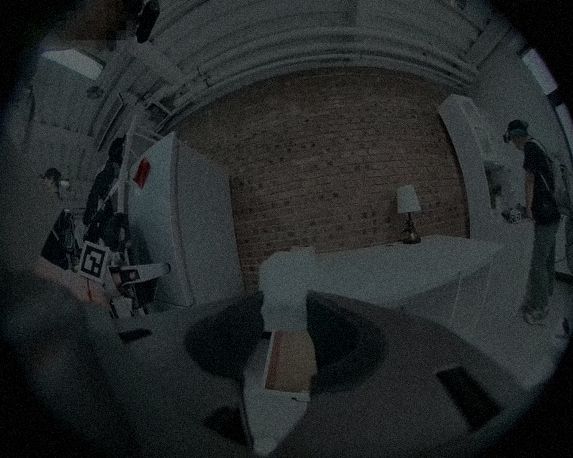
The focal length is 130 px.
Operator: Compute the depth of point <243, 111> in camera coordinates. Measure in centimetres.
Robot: ~102.3 cm.
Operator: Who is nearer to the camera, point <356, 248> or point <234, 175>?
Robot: Point <356, 248>.
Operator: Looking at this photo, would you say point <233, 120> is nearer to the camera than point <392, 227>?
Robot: No.
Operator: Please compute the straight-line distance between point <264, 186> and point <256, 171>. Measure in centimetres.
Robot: ~14.2 cm.
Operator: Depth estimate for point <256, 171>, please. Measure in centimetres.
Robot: ~102.0 cm.
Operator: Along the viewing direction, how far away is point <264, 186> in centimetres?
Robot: ~101.3 cm.
